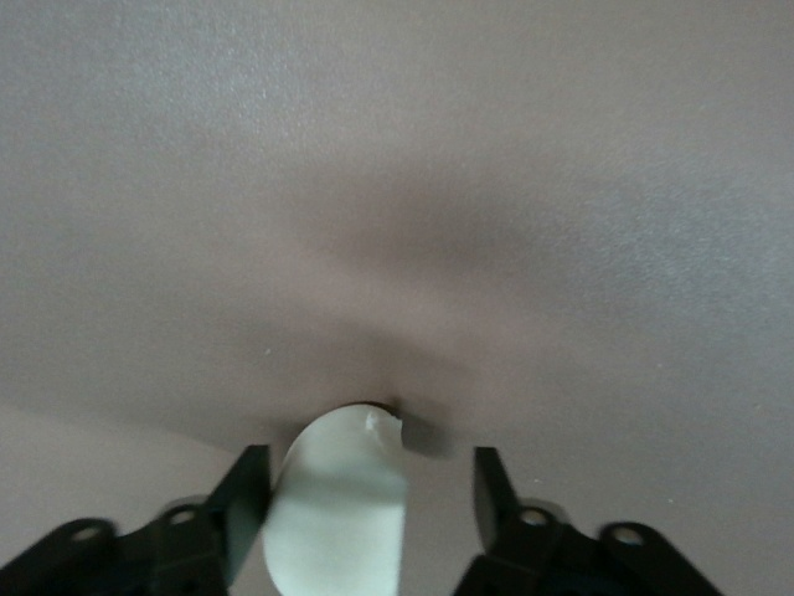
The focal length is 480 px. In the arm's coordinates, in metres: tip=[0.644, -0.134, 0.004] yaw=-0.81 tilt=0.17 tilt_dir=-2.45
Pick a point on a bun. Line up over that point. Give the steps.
Bun: at (341, 509)
Where the gripper would land: (370, 485)
Error right in the image ≈ -0.005 m
Error up in the image ≈ 0.015 m, after correcting for the viewing angle (in raw pixels, the point is below the landing spot)
Image right, in the arm's axes = (cos(yaw), sin(yaw)) = (cos(-0.81), sin(-0.81)) = (0.689, -0.724)
Image up, in the arm's axes = (-sin(yaw), cos(yaw)) = (0.724, 0.689)
Move = error right × image right + error up × image up = -0.005 × (0.689, -0.724) + 0.015 × (0.724, 0.689) = (0.007, 0.014) m
Goal = tip + move = (0.644, -0.134) + (0.007, 0.014) = (0.651, -0.120) m
Distance to move = √(0.007² + 0.014²) = 0.016 m
Already lined up (within 0.02 m)? 0.016 < 0.02, so yes
